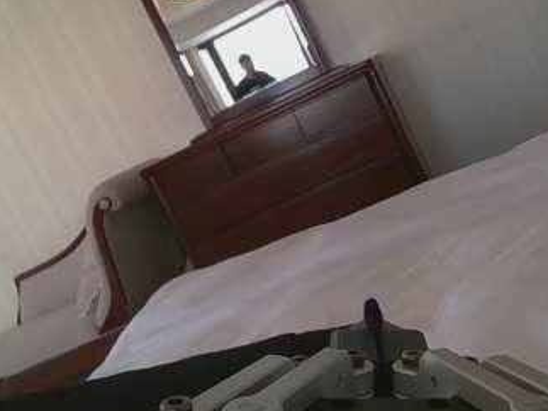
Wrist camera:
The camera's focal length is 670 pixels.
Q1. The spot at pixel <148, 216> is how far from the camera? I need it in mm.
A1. 3240 mm.

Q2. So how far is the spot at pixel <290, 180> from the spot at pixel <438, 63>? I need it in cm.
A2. 95.0 cm.

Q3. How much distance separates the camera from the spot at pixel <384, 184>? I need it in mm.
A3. 2884 mm.

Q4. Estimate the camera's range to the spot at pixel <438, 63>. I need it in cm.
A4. 316.7 cm.

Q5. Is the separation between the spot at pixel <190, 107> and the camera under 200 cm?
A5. No.

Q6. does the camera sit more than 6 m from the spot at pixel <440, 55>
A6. No.

